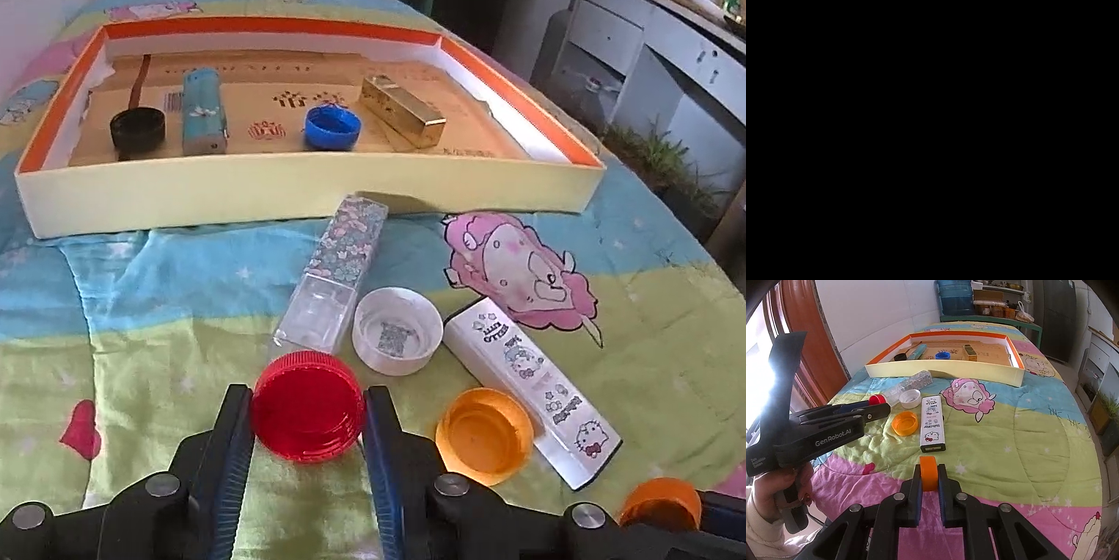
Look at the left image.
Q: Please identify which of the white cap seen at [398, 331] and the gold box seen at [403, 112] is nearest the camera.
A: The white cap
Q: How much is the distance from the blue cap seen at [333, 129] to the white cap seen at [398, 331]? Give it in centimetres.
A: 14.1 cm
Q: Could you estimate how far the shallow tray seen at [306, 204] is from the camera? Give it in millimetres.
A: 190 mm
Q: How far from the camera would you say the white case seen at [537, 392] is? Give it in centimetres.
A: 13.6 cm
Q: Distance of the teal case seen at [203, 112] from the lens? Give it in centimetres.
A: 22.6 cm
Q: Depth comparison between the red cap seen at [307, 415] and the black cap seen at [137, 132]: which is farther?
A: The black cap
